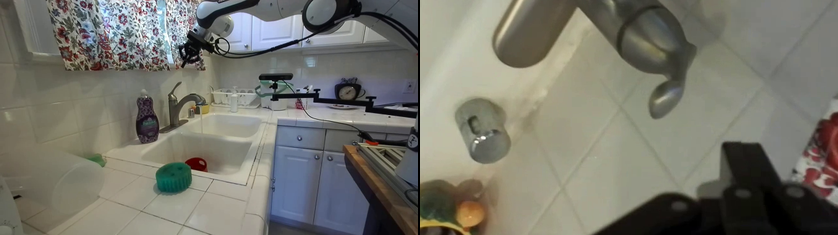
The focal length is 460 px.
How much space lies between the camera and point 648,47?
333mm

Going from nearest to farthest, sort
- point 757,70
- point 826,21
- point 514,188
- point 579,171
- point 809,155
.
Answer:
point 809,155 → point 826,21 → point 757,70 → point 579,171 → point 514,188

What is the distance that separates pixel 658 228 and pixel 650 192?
295mm

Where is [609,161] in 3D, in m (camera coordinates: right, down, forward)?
(-0.019, 0.043, 0.447)

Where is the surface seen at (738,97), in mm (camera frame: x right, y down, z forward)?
(86, -16, 355)

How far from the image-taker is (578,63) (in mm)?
518

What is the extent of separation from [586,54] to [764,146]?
25.0 centimetres

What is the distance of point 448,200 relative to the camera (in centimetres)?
54.7

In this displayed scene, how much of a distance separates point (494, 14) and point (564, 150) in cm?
15.7

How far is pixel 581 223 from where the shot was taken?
457mm

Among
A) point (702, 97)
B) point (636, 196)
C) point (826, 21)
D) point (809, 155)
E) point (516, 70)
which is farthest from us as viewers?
point (516, 70)

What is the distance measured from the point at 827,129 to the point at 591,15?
8.71 inches

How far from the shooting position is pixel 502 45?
0.487m

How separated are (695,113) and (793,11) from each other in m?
0.113

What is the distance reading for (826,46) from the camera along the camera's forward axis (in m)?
0.311

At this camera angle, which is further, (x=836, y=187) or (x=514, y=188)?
(x=514, y=188)

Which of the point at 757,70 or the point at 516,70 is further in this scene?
the point at 516,70

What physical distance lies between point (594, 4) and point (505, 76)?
0.655 ft

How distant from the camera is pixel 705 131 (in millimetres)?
372

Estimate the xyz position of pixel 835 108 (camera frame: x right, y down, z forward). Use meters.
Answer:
(0.093, -0.004, 0.200)

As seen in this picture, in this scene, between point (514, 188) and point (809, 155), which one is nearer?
point (809, 155)

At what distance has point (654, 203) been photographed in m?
0.121

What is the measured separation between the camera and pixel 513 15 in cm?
47.5
